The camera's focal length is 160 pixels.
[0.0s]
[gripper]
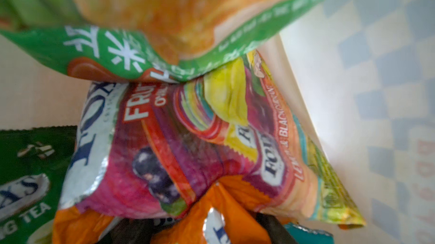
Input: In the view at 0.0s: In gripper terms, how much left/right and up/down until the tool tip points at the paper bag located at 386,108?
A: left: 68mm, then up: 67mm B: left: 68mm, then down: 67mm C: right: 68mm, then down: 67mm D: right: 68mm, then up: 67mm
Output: D
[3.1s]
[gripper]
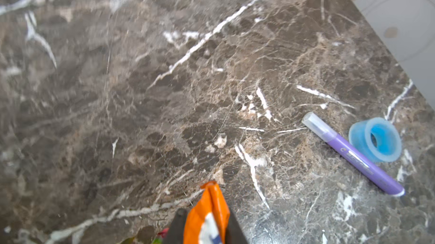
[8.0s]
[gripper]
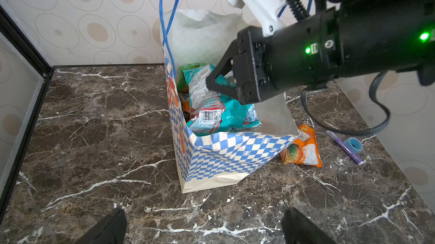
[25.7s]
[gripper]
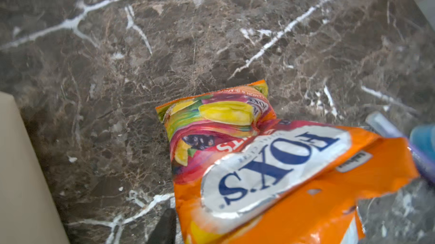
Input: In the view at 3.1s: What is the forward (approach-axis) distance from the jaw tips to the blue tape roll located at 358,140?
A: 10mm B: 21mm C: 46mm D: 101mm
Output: D
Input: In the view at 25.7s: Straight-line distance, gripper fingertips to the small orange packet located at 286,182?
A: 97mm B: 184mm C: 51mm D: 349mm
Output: C
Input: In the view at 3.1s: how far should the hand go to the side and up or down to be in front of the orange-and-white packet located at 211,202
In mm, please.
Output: Right: 4mm, then up: 16mm
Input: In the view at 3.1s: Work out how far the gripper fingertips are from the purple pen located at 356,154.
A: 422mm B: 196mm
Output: B
